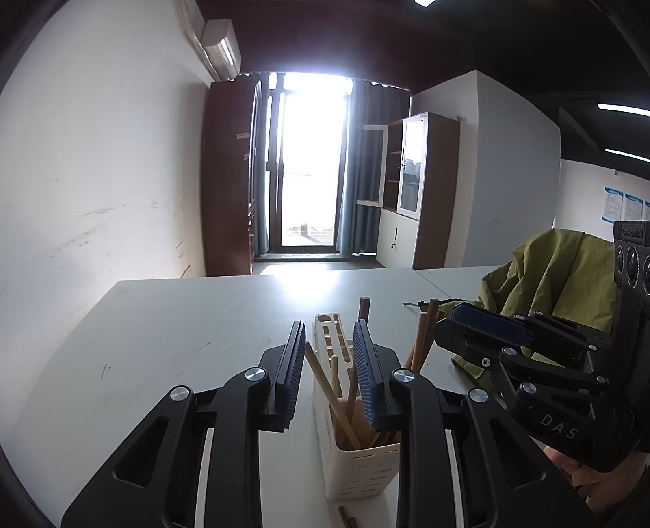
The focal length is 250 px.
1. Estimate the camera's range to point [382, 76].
about 7.9 feet
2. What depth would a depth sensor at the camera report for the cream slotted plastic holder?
about 0.5 feet
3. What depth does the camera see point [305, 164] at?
about 10.0 feet
